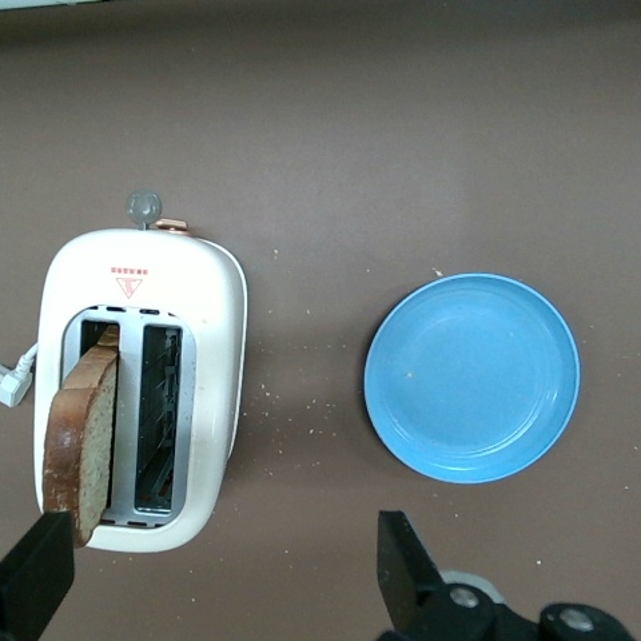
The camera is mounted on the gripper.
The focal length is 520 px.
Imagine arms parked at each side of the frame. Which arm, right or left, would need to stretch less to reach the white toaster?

Left

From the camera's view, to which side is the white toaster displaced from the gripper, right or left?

Left

